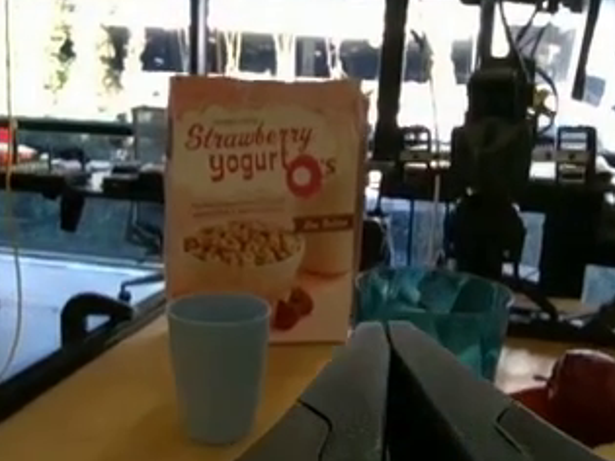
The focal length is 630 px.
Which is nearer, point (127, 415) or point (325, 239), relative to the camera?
point (127, 415)

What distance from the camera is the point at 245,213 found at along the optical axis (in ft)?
2.15

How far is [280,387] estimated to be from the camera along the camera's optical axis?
57.9 centimetres

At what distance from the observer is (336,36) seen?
3.37 metres

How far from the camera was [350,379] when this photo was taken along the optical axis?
0.267ft

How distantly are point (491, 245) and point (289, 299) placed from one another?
23.9 centimetres

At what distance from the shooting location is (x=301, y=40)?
134.46 inches

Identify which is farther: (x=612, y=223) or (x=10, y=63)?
(x=10, y=63)

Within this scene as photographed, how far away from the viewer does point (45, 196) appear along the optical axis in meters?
2.23

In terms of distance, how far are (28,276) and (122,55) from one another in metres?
1.37

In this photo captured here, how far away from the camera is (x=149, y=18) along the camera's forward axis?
11.695 ft

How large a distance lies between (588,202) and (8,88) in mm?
3308

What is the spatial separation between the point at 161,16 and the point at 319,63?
0.94 metres

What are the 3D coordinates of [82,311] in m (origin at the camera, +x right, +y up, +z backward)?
(-0.242, -0.087, -0.686)

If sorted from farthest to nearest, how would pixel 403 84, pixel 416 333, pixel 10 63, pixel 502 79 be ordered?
pixel 10 63, pixel 403 84, pixel 502 79, pixel 416 333

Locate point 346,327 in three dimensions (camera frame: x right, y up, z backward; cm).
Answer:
(4.3, -10.5, -68.9)

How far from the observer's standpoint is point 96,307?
685mm

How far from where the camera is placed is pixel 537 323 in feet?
2.38

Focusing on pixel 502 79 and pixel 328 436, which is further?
pixel 502 79

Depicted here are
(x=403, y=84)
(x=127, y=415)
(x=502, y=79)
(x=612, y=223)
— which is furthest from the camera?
(x=403, y=84)

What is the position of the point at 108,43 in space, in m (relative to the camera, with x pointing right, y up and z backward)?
(-1.134, 1.064, -3.630)

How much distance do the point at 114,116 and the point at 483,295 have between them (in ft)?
11.87

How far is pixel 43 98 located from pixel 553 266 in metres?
3.44
